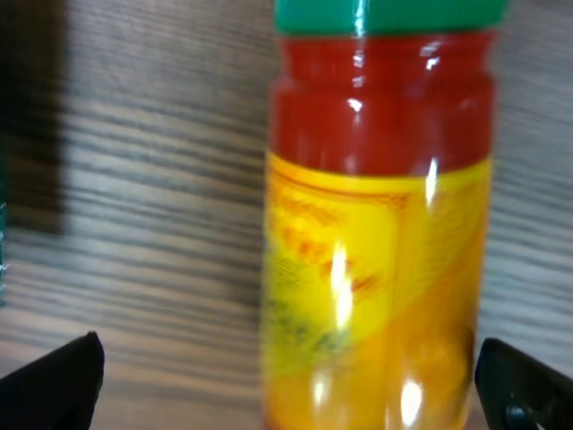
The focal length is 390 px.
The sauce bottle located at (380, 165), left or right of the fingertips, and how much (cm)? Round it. right by 2 cm
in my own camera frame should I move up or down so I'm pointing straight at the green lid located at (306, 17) up
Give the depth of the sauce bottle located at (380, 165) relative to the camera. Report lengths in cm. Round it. about 8 cm
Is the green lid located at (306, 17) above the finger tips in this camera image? yes
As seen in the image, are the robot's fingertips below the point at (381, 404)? no
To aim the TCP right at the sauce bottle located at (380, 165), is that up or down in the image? up
